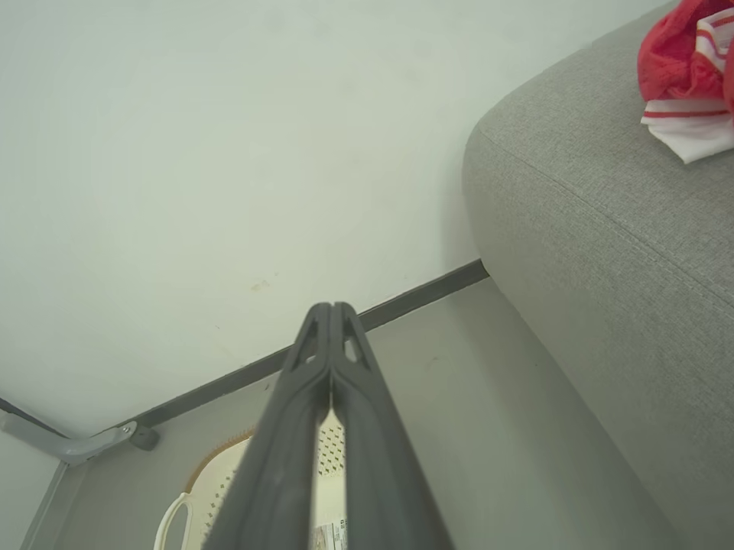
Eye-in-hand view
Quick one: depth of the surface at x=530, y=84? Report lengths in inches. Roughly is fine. 17
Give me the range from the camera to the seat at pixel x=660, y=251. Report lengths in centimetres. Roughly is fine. 23
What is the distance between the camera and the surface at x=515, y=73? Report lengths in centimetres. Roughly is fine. 52
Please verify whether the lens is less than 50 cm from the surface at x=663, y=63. yep
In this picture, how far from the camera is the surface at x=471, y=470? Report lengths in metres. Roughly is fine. 0.49
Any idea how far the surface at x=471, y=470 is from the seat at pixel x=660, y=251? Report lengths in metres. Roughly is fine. 0.38
